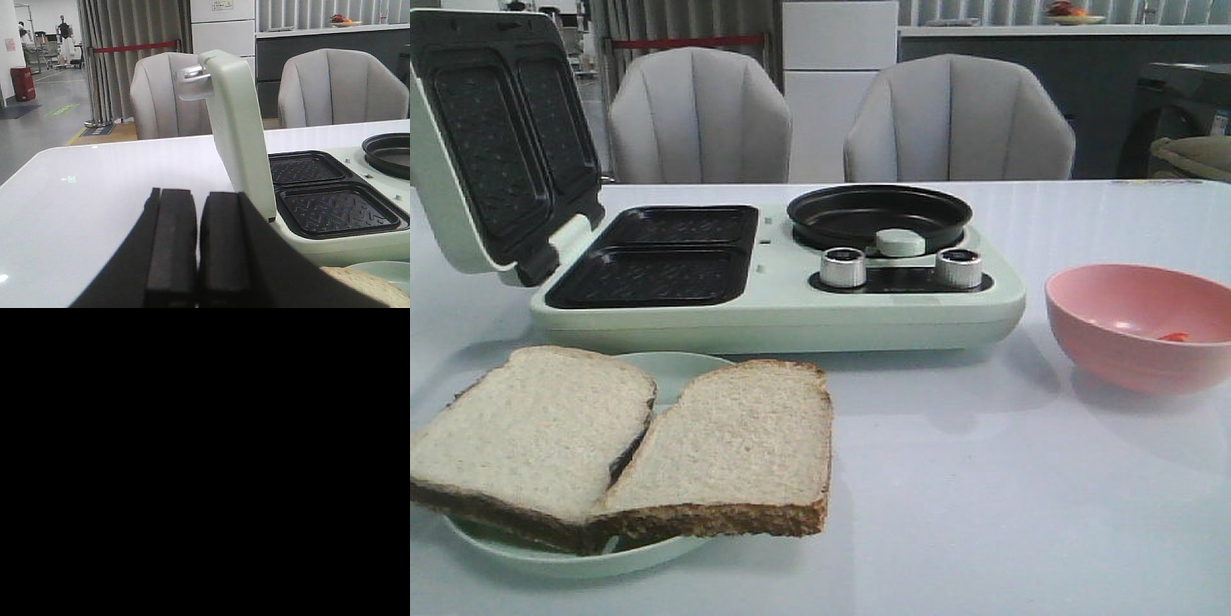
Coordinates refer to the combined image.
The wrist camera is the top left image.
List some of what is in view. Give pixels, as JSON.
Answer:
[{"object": "bread", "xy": [374, 297]}]

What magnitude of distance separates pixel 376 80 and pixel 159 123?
979 millimetres

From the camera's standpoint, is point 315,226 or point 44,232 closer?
point 315,226

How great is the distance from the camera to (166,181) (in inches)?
26.23

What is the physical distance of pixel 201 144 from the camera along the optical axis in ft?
2.82

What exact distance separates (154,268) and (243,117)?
24.5 centimetres

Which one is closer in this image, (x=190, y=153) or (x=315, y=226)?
(x=315, y=226)

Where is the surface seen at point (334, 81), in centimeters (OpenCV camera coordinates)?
(52.1, -29.0, 140.6)

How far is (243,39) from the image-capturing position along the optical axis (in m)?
3.19

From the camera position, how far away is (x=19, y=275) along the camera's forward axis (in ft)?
1.43

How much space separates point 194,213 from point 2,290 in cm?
40.7

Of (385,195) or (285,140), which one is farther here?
(285,140)

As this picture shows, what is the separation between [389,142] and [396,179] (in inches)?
5.26

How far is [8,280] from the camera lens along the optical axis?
42.9cm

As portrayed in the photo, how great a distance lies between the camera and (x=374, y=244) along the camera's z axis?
1.224 ft

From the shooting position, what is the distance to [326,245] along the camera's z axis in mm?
368

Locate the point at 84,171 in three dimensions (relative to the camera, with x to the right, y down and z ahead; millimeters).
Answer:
(-253, 36, 739)

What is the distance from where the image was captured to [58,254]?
47.3 cm
